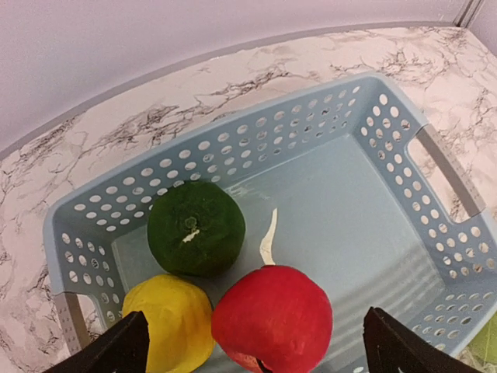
If you tore the picture into two strips with a vertical tear separating the red fruit at pixel (273, 318) from the yellow lemon, which strip would the yellow lemon be on, the right or left strip? Answer: Left
If a robot that mixes up left and right were told to grab the one on the left in this view, which of the red fruit at pixel (273, 318) or the yellow lemon would it grab? Answer: The red fruit
